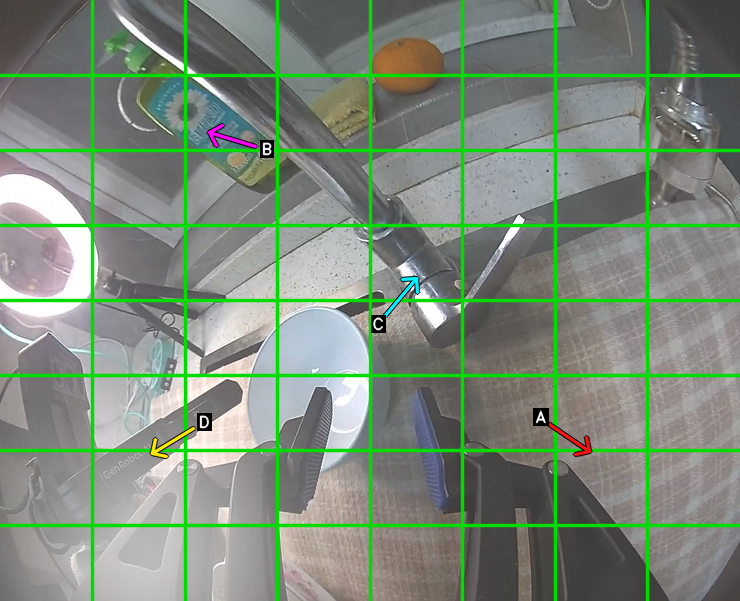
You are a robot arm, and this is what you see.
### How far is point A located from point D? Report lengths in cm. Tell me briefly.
Measured in 3D, the distance from point A to point D is 23.6 centimetres.

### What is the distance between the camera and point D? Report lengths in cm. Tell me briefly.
In camera coordinates, point D has a depth of 9.4 centimetres.

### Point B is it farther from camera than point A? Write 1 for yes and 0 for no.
1

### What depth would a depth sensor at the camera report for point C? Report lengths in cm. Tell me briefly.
Along the camera's viewing axis, point C is 17.3 centimetres out.

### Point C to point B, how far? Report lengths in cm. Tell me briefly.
The straight-line distance between point C and point B is 24.1 centimetres.

